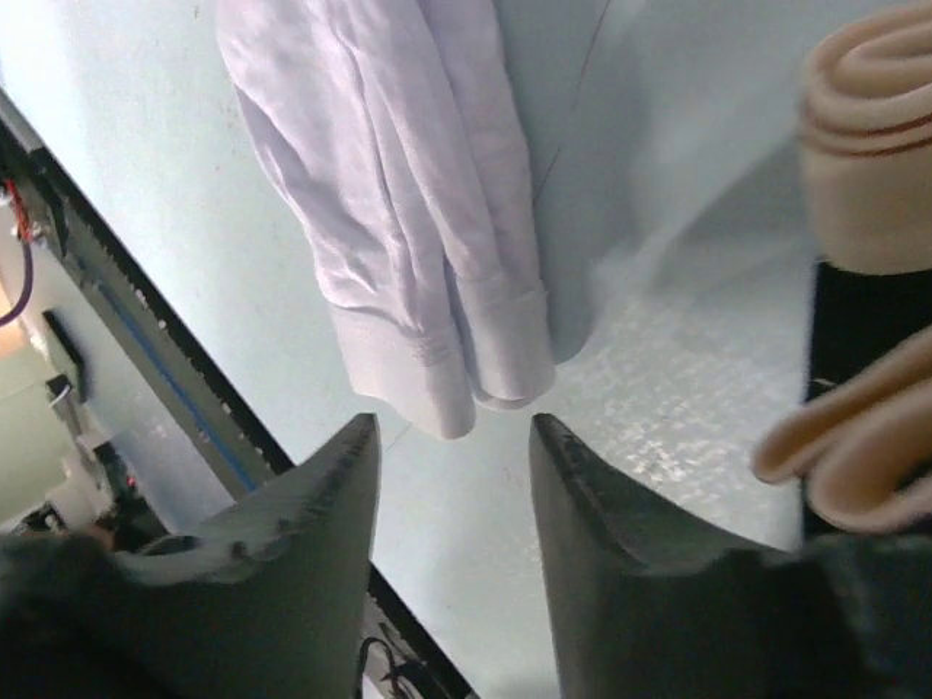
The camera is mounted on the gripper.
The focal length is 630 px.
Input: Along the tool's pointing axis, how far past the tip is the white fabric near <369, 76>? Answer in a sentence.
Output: In the pointing direction, the distance still to close between the jaws and the white fabric near <369, 76> is 5.4 centimetres.
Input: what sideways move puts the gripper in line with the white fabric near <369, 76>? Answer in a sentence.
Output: The side offset from the fingertips to the white fabric near <369, 76> works out to 1.9 centimetres to the left.
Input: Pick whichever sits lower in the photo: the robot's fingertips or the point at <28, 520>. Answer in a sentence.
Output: The point at <28, 520> is lower in the photo.
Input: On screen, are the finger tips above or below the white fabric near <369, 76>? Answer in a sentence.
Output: The finger tips appear below the white fabric near <369, 76> in the camera image.
